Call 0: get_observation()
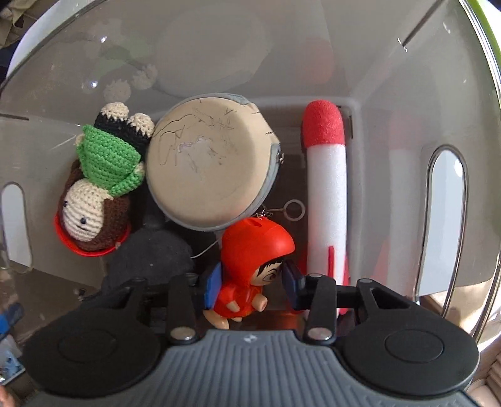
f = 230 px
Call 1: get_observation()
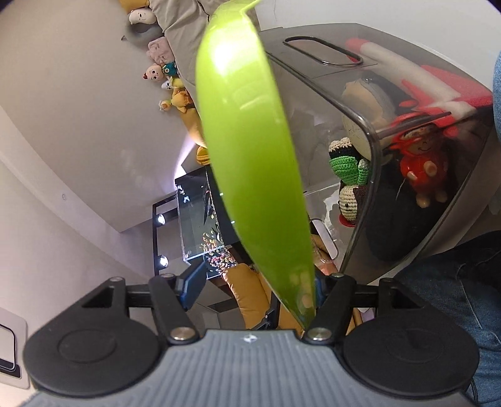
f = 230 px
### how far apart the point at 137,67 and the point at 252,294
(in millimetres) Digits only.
1816

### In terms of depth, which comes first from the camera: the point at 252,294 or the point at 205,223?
point at 252,294

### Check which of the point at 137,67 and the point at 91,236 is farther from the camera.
point at 91,236

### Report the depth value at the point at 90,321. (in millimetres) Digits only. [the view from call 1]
53

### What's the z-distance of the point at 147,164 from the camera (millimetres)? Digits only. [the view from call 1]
2009

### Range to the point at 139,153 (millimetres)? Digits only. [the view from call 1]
1891

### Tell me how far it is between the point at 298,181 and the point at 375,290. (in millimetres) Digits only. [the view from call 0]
134

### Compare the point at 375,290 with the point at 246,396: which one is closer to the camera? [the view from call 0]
point at 246,396

